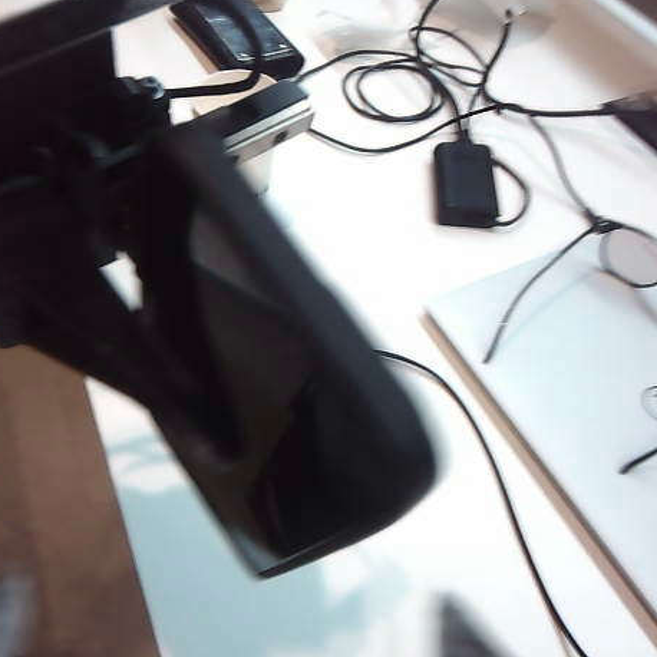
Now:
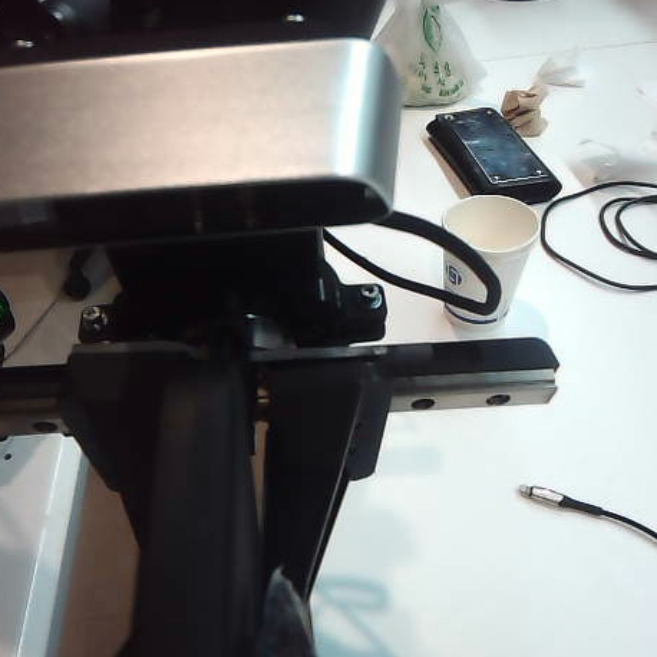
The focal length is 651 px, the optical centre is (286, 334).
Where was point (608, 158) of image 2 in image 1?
[345, 28]
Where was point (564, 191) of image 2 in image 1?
[309, 65]
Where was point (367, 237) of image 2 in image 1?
hidden
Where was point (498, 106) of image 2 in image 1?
out of view
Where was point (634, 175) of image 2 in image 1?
[369, 44]
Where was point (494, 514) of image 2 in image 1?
hidden
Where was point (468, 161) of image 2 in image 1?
[213, 38]
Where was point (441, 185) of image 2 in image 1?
[189, 63]
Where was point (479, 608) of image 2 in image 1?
hidden
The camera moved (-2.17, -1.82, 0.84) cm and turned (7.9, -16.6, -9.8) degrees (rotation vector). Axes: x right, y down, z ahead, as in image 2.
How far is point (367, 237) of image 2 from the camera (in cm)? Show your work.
In image 1: hidden, so can't triangulate
Estimated depth ≈ 66.6 cm
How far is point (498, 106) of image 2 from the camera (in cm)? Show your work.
In image 1: out of view, so can't triangulate
Estimated depth ≈ 82.6 cm
